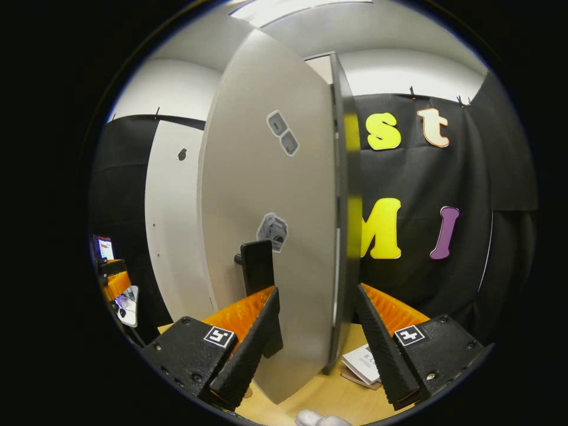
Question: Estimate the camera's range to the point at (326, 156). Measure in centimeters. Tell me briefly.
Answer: Measured from the camera, the point at (326, 156) is 29.0 centimeters away.

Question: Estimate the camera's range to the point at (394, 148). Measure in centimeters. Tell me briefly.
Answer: Measured from the camera, the point at (394, 148) is 69.4 centimeters away.

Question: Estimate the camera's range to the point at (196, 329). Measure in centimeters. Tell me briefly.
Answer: Measured from the camera, the point at (196, 329) is 6.6 centimeters away.

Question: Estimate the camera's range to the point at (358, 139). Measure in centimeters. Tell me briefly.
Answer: Measured from the camera, the point at (358, 139) is 39.2 centimeters away.

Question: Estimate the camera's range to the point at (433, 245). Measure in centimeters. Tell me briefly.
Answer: Measured from the camera, the point at (433, 245) is 60.2 centimeters away.

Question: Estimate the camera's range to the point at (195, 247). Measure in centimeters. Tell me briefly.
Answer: Measured from the camera, the point at (195, 247) is 57.5 centimeters away.

